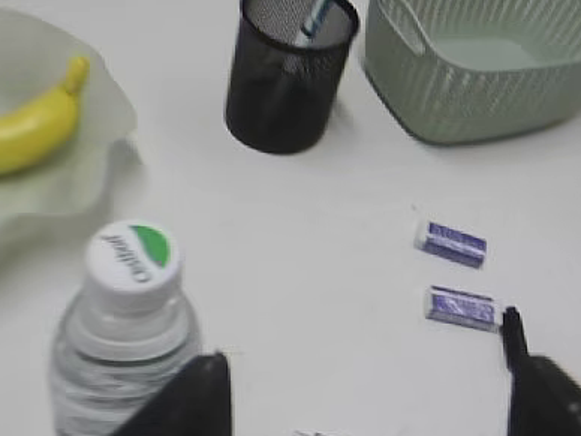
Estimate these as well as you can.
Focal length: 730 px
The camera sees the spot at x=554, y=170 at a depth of 58 centimetres.
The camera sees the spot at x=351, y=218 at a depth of 51 centimetres.
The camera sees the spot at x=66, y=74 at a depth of 48 centimetres.
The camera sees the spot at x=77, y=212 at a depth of 41 centimetres.
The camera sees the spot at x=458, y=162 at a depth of 56 centimetres.
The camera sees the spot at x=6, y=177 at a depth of 47 centimetres.
